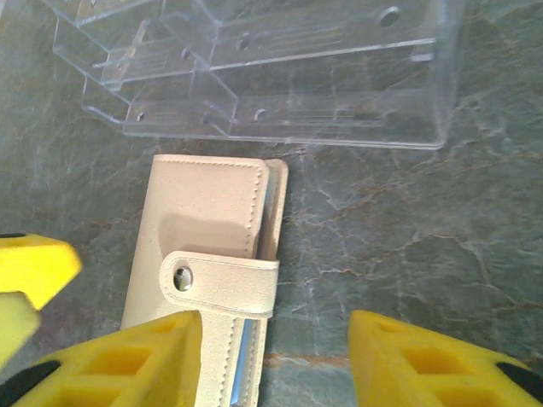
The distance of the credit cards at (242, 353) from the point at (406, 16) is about 13.4 cm.
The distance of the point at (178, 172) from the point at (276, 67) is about 6.8 cm.
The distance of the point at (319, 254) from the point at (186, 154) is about 9.9 cm.
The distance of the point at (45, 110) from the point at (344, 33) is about 30.8 cm.
